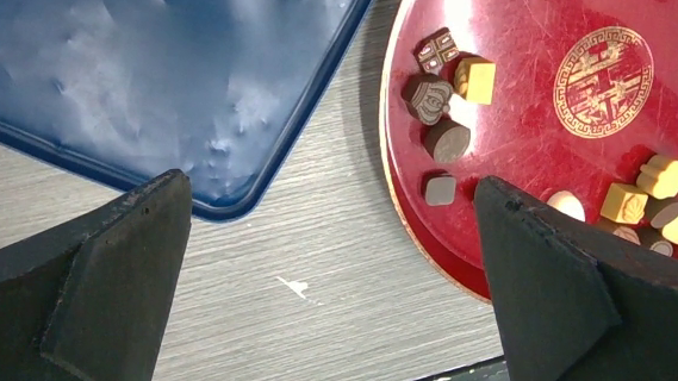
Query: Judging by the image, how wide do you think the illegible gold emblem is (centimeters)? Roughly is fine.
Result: 7
